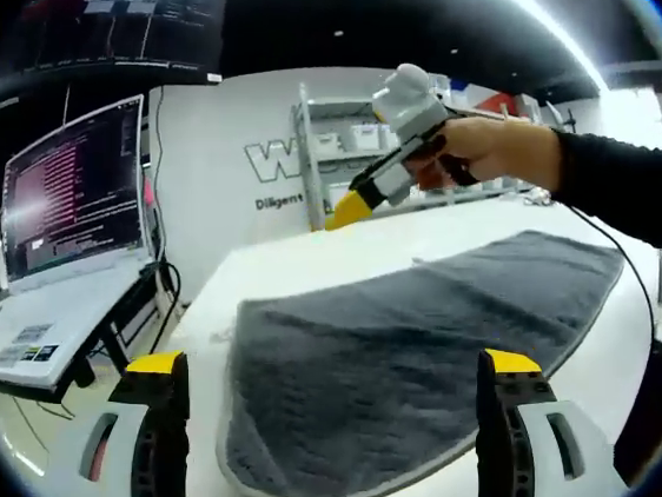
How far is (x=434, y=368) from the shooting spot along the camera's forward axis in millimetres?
199

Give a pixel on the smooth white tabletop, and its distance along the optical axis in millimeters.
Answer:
[303,265], 619 millimeters

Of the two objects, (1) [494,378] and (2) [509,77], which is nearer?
(1) [494,378]

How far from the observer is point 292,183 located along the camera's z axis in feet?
9.053

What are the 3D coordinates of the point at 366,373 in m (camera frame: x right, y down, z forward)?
(0.034, 0.118, 0.212)

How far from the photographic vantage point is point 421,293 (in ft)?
1.154

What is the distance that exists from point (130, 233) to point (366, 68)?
11.881ft

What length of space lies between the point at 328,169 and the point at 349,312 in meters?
2.700

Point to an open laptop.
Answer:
(60, 217)

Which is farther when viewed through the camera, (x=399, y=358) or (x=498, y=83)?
(x=498, y=83)

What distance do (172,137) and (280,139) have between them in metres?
1.290

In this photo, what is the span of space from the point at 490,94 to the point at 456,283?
17.024 ft

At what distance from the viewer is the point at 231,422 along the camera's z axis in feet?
0.537

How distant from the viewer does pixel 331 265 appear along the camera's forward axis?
57.9cm

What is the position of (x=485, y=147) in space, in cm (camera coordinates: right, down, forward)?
(15.2, -9.8, 19.6)

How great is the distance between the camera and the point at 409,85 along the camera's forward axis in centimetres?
19.6

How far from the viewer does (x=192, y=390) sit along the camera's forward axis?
20.3 centimetres

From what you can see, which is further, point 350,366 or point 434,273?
point 434,273

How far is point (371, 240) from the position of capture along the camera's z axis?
0.761m
